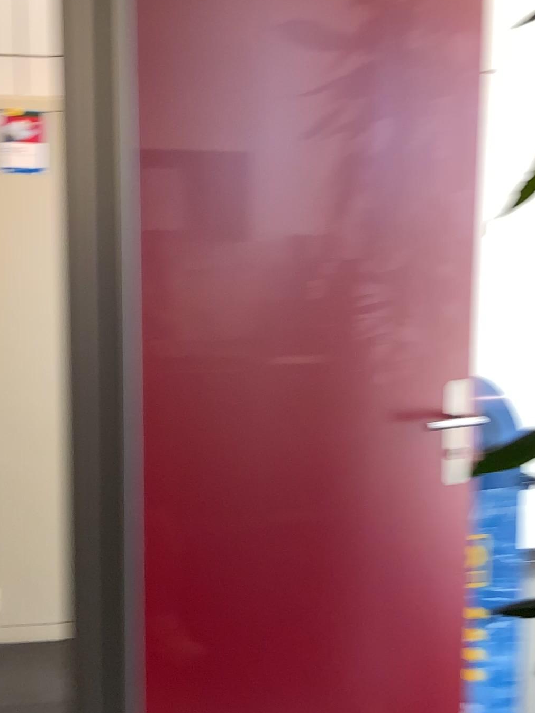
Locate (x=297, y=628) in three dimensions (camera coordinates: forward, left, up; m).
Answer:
(1.70, -0.06, -0.54)

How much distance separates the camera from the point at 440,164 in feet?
5.80

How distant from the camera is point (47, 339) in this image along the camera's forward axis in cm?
293

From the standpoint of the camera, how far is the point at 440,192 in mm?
1778

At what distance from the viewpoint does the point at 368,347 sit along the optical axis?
1.72 metres

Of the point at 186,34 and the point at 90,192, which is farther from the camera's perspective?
the point at 186,34

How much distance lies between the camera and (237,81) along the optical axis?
4.88 ft

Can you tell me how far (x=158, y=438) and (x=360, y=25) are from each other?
0.87m

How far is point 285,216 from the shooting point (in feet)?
5.16

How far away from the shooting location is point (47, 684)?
2712 mm

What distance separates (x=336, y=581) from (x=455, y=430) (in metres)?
0.42

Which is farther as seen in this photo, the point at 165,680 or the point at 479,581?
the point at 479,581

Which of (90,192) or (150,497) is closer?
(90,192)

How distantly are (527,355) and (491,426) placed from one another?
1.70 meters

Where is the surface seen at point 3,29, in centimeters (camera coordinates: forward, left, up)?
(319, 102, 126)

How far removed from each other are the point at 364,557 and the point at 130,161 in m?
0.97

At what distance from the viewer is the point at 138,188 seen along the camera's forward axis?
1.40 metres

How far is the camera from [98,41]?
121 centimetres

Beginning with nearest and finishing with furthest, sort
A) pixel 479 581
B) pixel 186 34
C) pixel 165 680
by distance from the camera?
pixel 186 34, pixel 165 680, pixel 479 581

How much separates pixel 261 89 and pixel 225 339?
457 millimetres

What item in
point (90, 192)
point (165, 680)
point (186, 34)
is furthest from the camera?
point (165, 680)

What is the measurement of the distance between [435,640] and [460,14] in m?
1.36

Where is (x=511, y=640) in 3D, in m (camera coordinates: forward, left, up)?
(2.10, -0.59, -0.69)
